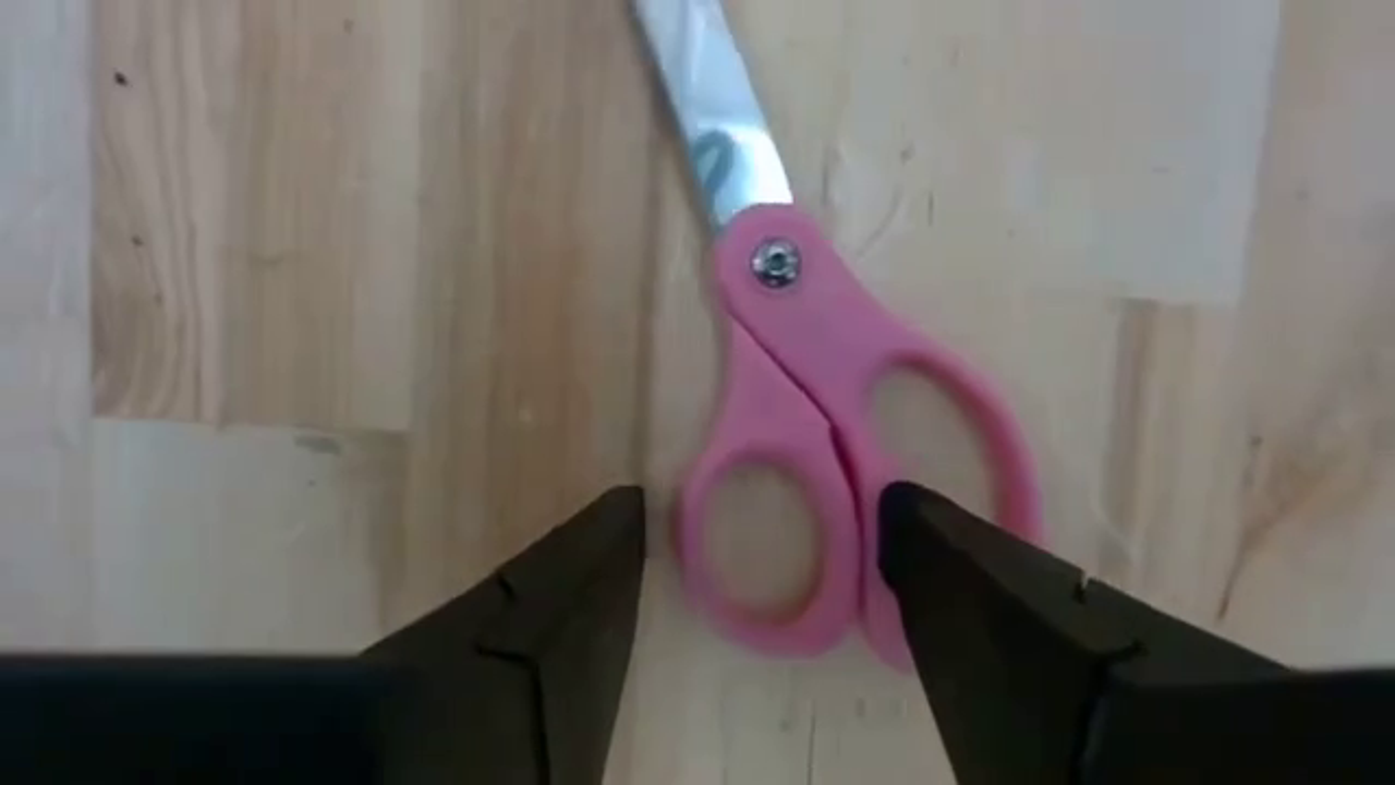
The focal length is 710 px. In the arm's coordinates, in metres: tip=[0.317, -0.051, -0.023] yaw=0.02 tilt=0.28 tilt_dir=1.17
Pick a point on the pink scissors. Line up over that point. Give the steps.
Pink scissors: at (816, 341)
Spot straight below the gripper: (766, 517)
Error right in the picture ≈ 0.004 m
Error up in the picture ≈ 0.028 m
Picture right, in the arm's axes = (cos(yaw), sin(yaw)) = (cos(0.02), sin(0.02)) = (1.000, 0.020)
Picture up, in the arm's axes = (-sin(yaw), cos(yaw)) = (-0.020, 1.000)
Move = error right · picture right + error up · picture up = 0.004 · (1.000, 0.020) + 0.028 · (-0.020, 1.000) = (0.003, 0.028) m
New position = tip + move = (0.317, -0.051) + (0.003, 0.028) = (0.320, -0.023) m
Length of the move = √(0.003² + 0.028²) = 0.028 m
Already lined up (within 0.02 m)? 0.028 ≥ 0.02, so no
